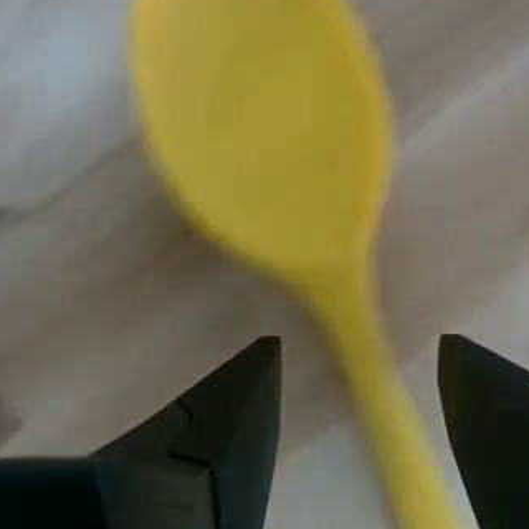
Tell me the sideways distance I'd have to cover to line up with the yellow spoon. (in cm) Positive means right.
-2.0
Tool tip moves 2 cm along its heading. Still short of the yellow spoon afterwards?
no
